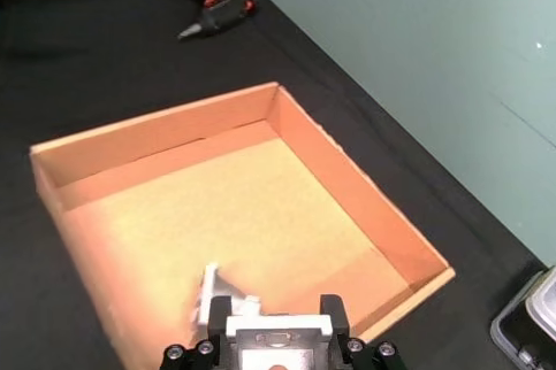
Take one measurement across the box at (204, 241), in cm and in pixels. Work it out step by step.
Actual span ≈ 21.2 cm
Opposite edges: (81, 274), (382, 194)
Apparent span = sqrt((382 - 81)^2 + (274 - 194)^2) = 311 px
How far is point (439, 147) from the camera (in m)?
0.74
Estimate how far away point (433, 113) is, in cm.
73.4
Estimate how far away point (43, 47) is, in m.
0.40
